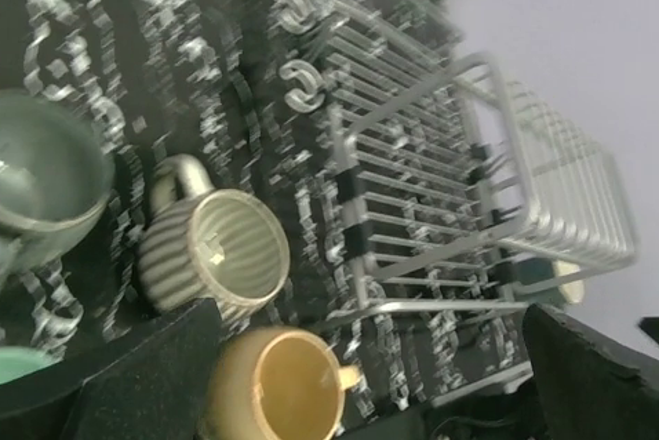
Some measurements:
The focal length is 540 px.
What side-to-side motion aligns the claw with the handle at <185, 168> (millimetres)? Reply in plain English.
Answer:
Just about 137 mm to the left.
What side-to-side motion aligns the claw with the tan cup at <276, 399> (millimetres)? Reply in plain English.
Answer:
Just about 79 mm to the left.
Still short of the handle at <185, 168> after the jaws advance 400 mm straight ahead?
Answer:
no
